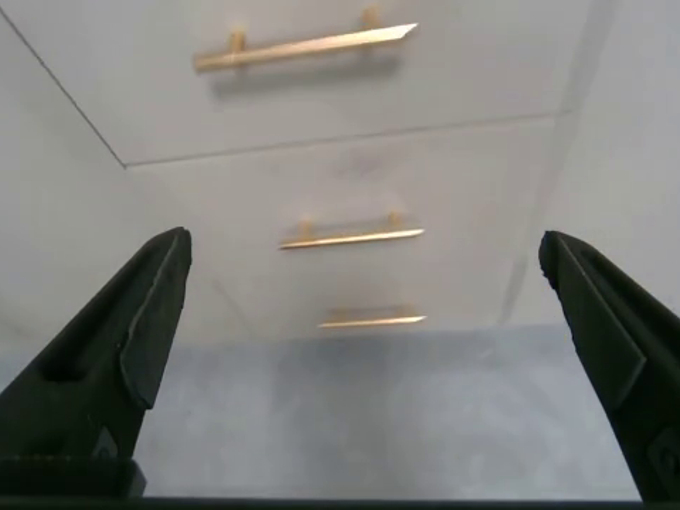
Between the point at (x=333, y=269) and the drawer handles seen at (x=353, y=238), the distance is 3 inches.
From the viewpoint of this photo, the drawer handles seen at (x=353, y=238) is 20 inches away.
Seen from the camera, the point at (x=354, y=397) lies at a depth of 35 inches.
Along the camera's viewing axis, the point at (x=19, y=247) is 21 inches out.
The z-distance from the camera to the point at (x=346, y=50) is 13 inches.
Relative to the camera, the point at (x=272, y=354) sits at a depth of 31 inches.
